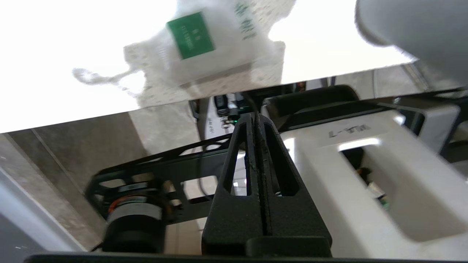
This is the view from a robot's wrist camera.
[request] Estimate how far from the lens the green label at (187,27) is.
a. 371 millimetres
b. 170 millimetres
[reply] b.
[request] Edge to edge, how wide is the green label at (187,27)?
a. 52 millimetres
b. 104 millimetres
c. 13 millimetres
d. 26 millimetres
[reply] d.
